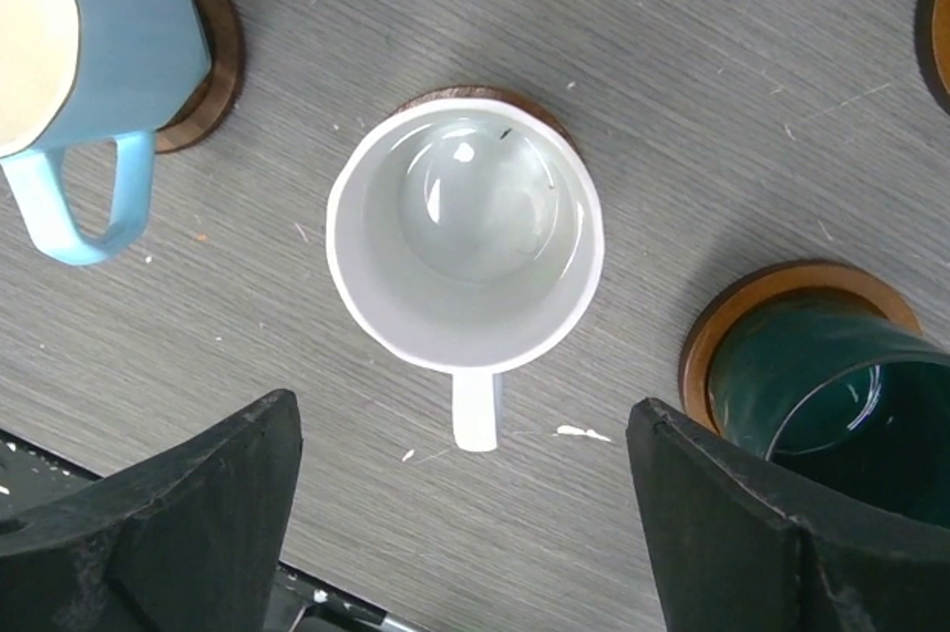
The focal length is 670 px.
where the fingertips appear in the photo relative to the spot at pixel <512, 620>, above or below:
Above.
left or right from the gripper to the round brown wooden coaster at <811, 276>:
Right.
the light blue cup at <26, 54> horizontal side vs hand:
Left.
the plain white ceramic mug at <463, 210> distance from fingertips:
162 mm.
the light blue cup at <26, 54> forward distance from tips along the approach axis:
91 mm.
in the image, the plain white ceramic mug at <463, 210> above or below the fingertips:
Above.
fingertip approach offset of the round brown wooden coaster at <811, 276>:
122 mm.
